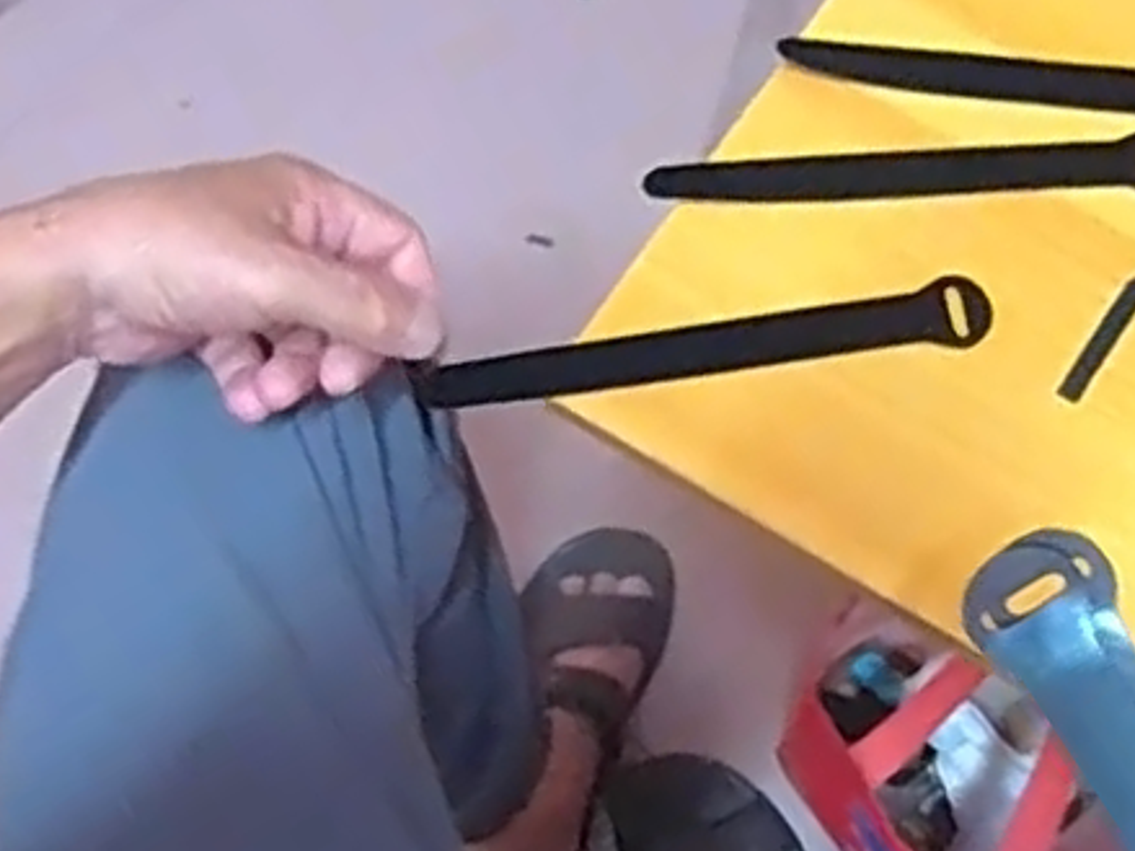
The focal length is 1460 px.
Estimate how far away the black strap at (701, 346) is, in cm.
51.4
